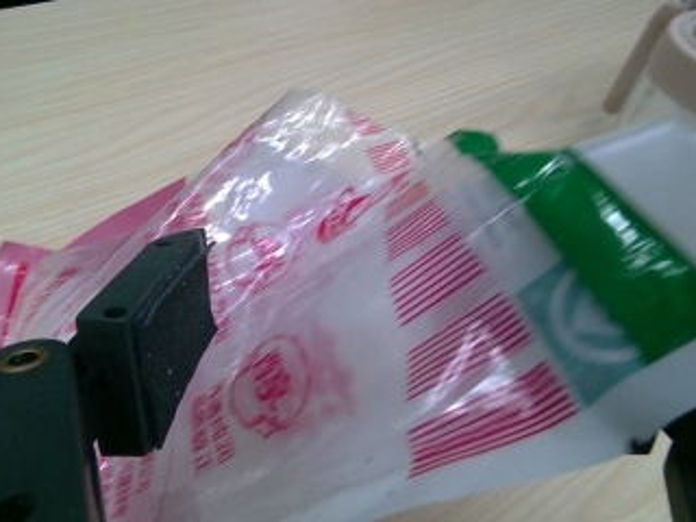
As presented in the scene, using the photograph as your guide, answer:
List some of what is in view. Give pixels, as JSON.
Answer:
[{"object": "bag", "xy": [392, 327]}]

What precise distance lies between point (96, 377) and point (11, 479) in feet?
0.070

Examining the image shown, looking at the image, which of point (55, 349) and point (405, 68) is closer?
point (55, 349)

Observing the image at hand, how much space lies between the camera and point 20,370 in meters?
0.067

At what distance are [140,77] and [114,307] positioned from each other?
317mm

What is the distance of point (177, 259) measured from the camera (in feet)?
0.284

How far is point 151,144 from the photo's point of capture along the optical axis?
282 millimetres

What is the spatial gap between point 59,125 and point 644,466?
352 millimetres

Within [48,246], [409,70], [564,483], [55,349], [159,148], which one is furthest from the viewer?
[409,70]

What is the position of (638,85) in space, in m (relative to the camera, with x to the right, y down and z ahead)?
(0.133, -0.080, 0.220)

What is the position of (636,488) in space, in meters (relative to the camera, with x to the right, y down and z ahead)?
(0.102, 0.081, 0.170)

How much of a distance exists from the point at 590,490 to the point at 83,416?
0.565ft

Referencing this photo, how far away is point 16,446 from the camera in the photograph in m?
0.054

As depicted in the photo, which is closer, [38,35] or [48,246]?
[48,246]

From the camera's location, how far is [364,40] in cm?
38.8

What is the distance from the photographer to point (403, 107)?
1.058 ft

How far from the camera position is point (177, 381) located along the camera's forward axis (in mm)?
81

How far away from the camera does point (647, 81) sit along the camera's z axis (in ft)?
0.691
